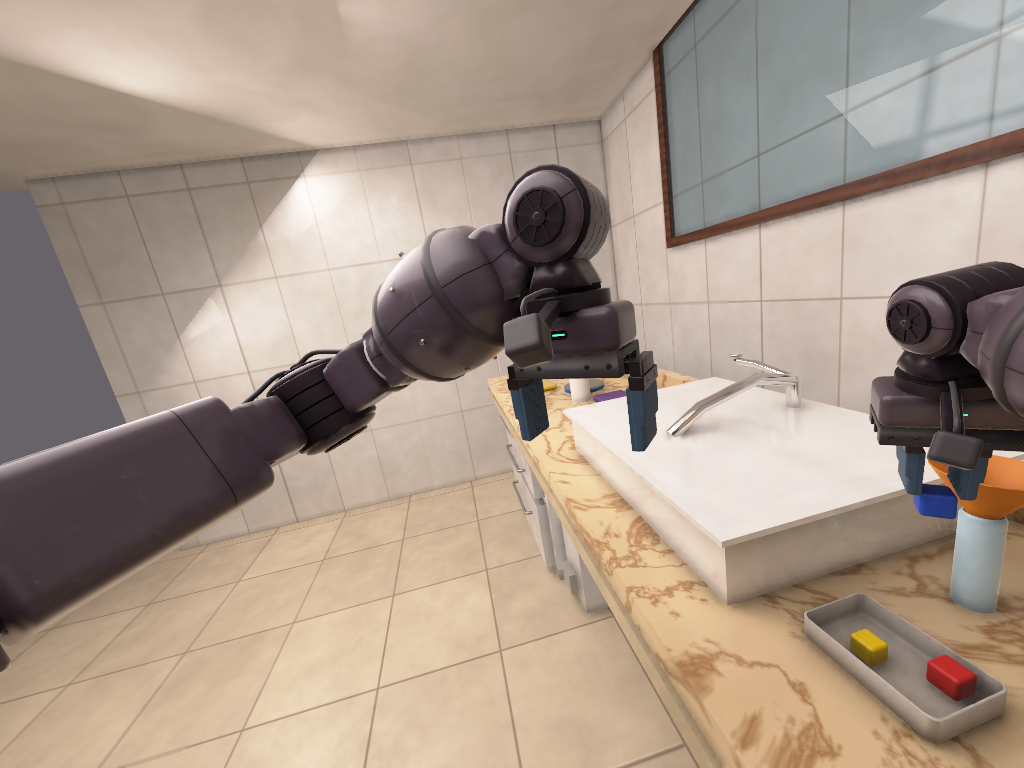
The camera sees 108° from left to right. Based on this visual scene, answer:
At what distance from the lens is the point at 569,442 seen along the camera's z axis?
1259 mm

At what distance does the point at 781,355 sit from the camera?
1648mm

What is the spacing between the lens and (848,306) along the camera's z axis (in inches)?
52.63

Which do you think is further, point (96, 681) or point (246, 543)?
point (246, 543)

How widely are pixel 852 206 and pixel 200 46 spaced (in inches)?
97.88

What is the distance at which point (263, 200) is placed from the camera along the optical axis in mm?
2465

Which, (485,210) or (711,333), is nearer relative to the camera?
(711,333)

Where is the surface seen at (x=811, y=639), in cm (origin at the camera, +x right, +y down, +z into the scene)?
(38.9, 33.2, 48.8)

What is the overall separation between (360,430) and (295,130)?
2.567 m

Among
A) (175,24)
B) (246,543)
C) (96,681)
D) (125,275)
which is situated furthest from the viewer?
(246,543)

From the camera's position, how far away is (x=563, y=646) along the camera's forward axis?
152.7 cm

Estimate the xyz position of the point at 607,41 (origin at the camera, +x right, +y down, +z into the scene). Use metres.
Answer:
(0.476, -1.707, 1.871)

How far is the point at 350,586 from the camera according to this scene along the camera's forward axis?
2.094m

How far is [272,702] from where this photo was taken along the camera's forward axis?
59.12 inches

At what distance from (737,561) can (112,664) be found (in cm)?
284.2

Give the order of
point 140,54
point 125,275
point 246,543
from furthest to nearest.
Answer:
point 246,543, point 125,275, point 140,54

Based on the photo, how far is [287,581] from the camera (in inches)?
87.76

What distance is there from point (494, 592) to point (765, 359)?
1714 mm

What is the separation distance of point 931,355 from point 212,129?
2963 mm

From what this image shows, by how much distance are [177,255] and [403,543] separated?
2.373 meters

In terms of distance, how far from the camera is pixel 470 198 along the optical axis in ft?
8.827

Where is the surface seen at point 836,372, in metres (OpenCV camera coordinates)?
(1.233, -0.044, 1.426)
